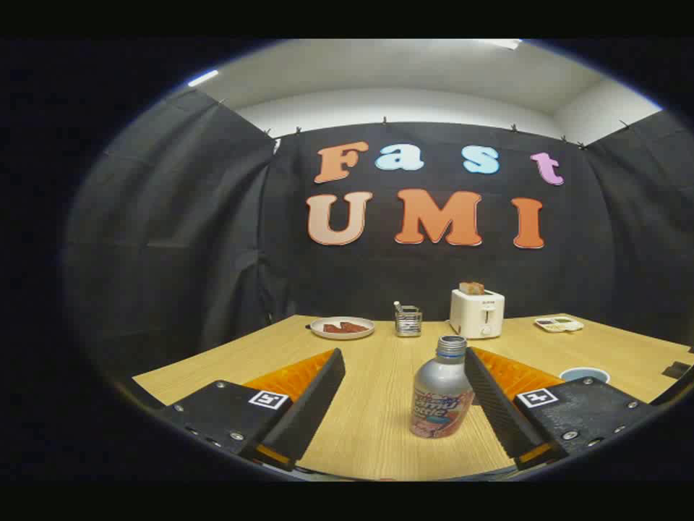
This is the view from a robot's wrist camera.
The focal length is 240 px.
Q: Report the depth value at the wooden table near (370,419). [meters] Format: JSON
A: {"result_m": 0.259}
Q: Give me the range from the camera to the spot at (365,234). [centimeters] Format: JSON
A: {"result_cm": 86.9}
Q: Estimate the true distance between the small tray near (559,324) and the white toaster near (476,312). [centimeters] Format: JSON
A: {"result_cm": 34.1}
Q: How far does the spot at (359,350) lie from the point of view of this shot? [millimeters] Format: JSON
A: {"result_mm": 562}
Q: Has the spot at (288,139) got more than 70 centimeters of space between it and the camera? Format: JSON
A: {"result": true}
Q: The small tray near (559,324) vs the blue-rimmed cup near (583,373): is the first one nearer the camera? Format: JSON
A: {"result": false}
